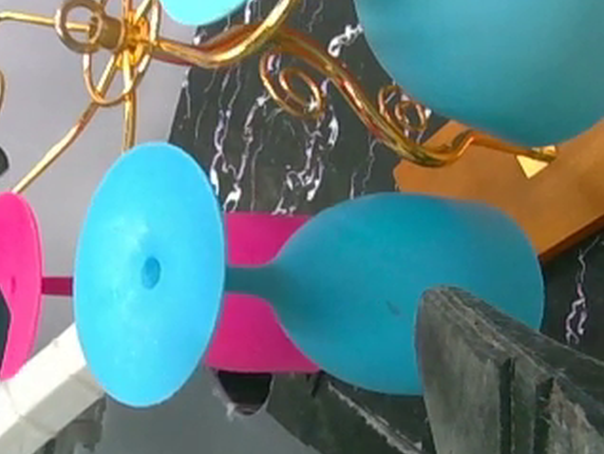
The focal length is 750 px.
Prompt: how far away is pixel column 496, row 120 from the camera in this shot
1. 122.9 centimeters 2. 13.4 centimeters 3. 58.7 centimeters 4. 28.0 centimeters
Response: 4.

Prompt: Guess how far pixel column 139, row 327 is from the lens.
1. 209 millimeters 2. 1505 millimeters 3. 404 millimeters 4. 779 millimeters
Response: 1.

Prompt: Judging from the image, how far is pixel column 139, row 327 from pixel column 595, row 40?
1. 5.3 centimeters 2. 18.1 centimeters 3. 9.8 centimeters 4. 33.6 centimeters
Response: 2.

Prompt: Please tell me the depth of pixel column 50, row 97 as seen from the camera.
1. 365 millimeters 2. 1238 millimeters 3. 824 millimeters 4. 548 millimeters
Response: 3.

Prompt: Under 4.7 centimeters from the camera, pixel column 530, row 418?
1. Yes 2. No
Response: 2.

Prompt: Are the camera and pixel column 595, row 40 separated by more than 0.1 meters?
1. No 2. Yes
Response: 2.

